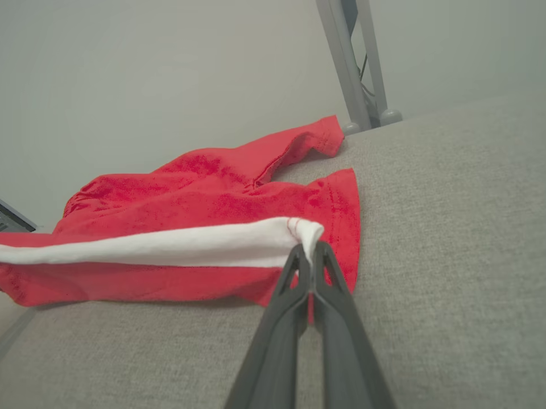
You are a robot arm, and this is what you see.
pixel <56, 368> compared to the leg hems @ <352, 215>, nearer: the leg hems @ <352, 215>
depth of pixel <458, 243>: 0.124 m
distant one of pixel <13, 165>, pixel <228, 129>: pixel <13, 165>
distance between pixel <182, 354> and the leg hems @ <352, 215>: 0.118 m
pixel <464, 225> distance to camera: 0.130 m
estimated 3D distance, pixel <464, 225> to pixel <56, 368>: 0.262 m
